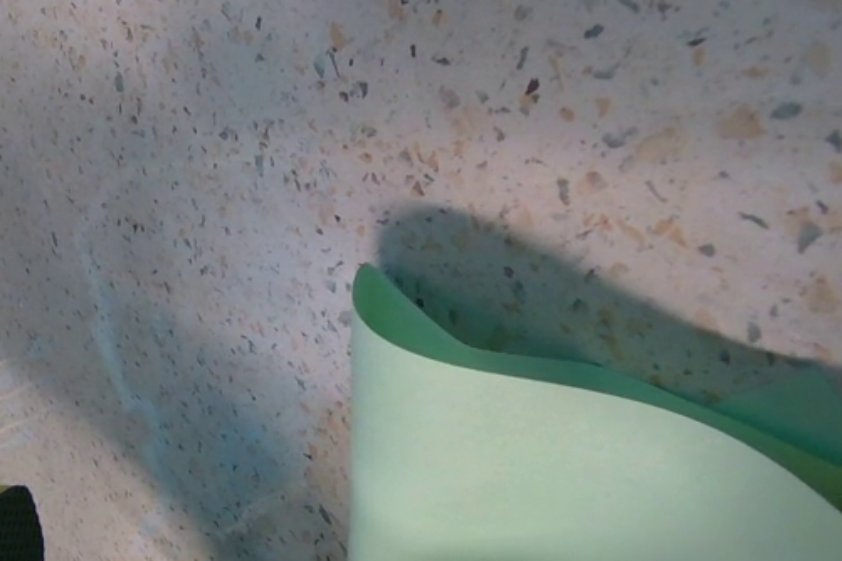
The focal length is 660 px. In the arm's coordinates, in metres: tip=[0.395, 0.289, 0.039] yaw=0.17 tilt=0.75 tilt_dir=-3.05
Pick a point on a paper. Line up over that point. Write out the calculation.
Paper: pixel (557, 514)
Where the gripper would land: (449, 442)
Offset right in the picture ≈ 0.018 m
Offset up in the picture ≈ -0.006 m
Picture right, in the arm's axes = (cos(yaw), sin(yaw)) = (cos(0.17), sin(0.17)) = (0.986, 0.169)
Picture up, in the arm's axes = (-sin(yaw), cos(yaw)) = (-0.169, 0.986)
Move = offset right × picture right + offset up × picture up = 0.018 × (0.986, 0.169) + (-0.006) × (-0.169, 0.986) = (0.019, -0.003) m
Goal = tip + move = (0.395, 0.289) + (0.019, -0.003) = (0.414, 0.286) m
Length of the move = √(0.019² + (-0.003)²) = 0.019 m
Lined up before the move (within 0.02 m)? 0.019 < 0.02, so yes
